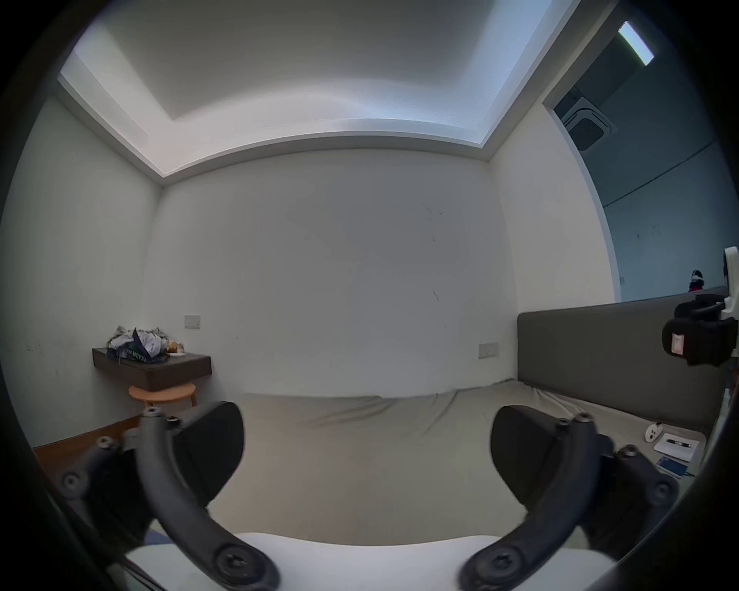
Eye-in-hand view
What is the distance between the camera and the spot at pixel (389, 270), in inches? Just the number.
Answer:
55.6
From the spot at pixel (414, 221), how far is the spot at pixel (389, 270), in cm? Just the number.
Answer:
40.9
